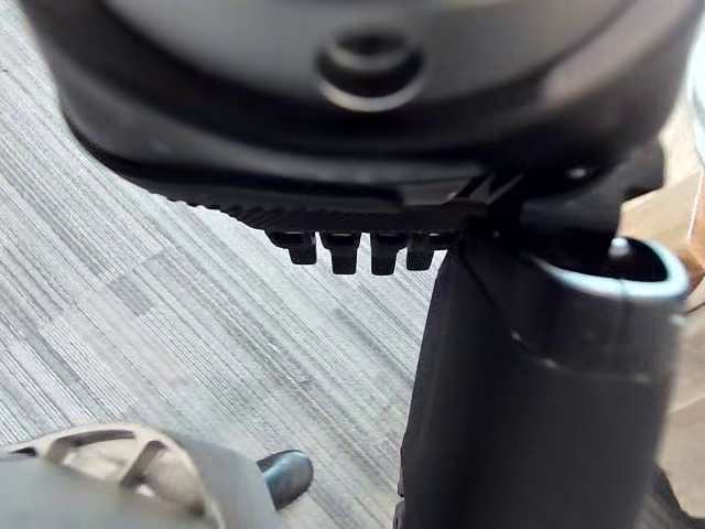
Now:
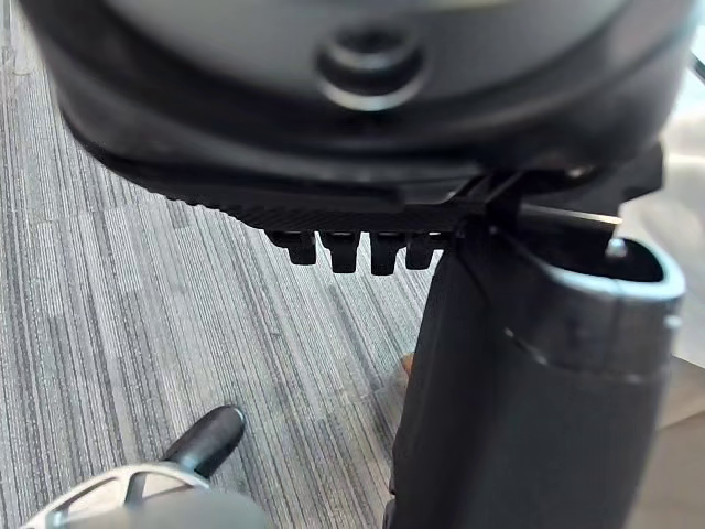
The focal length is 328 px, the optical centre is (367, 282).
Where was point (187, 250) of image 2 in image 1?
[169, 336]
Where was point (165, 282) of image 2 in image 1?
[163, 380]
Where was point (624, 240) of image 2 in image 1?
on the gripper
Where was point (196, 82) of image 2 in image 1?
on the gripper
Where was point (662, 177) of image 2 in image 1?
on the gripper
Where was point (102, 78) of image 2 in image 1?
on the gripper
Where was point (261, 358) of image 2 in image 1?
[300, 411]
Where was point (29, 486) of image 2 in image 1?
out of view
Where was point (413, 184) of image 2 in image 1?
on the gripper
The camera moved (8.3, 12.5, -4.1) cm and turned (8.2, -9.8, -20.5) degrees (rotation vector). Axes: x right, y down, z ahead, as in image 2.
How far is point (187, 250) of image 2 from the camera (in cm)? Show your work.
Match in image 1: (169, 336)
Lens distortion: small
Corrected for the turn = (169, 336) rotated by (-8.2, 9.8, 20.5) degrees = (222, 318)
Disparity in y = 318 − 250 = 68 px
Pixels from centre = 318 − 282 = 36 px
Depth = (focal length × move down − pixels from centre × move ahead) / disparity = (328 × 12.5 − 36 × (-4.1)) / 68 = (4100 − (-147.6)) / 68 = 4247.6 / 68 = 62.5 cm
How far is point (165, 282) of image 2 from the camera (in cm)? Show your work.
Match in image 1: (163, 380)
Lens distortion: small
Corrected for the turn = (163, 380) rotated by (-8.2, 9.8, 20.5) degrees = (200, 355)
Disparity in y = 355 − 282 = 73 px
Pixels from centre = 355 − 282 = 73 px
Depth = (focal length × move down − pixels from centre × move ahead) / disparity = (328 × 12.5 − 73 × (-4.1)) / 73 = (4100 − (-299.3)) / 73 = 4399.3 / 73 = 60.3 cm
